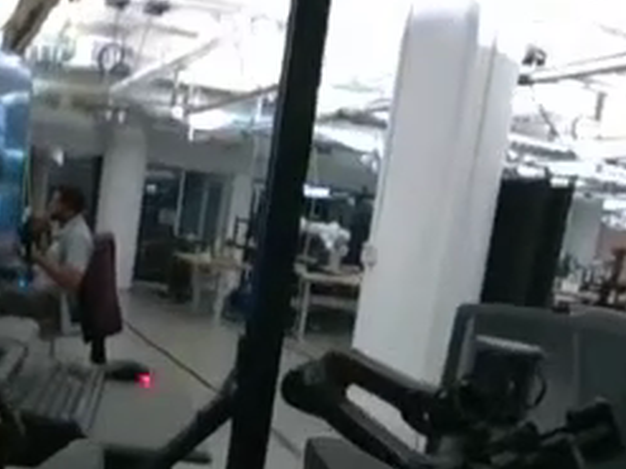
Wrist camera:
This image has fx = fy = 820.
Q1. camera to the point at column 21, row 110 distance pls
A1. 1582mm

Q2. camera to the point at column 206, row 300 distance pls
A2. 5835mm

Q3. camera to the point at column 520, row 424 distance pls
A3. 923mm

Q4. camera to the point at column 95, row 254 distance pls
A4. 4505mm

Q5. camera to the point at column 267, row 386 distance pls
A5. 916mm

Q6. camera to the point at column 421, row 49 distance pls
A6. 4698mm

